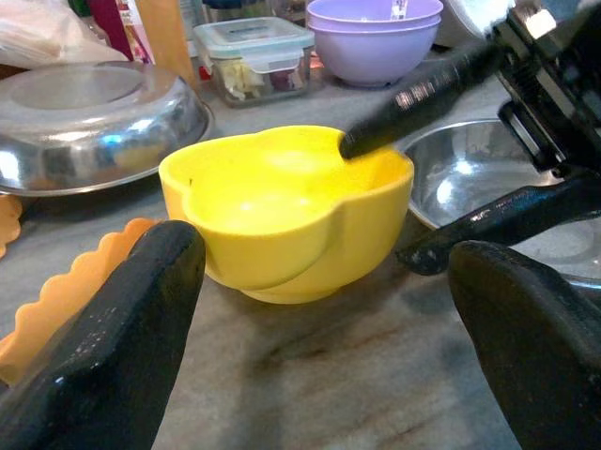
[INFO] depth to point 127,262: 7.3cm.
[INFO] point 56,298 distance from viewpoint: 14.9cm.
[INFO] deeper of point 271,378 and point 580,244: Point 580,244.
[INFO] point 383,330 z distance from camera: 16.5cm.
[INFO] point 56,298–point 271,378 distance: 9.0cm.
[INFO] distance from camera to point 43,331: 14.4cm.
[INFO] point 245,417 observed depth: 13.8cm.
